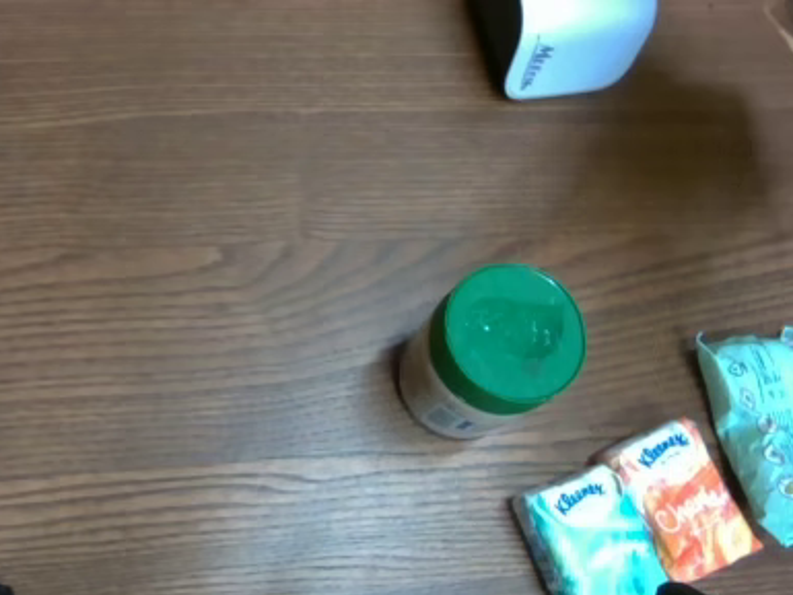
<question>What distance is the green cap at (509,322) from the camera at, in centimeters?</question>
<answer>29.2 cm.</answer>
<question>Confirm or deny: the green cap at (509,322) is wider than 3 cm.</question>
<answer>Yes.</answer>
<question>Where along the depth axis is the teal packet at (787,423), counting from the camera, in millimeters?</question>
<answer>362 mm.</answer>
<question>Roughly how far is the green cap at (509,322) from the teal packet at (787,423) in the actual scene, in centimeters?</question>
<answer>19.2 cm.</answer>
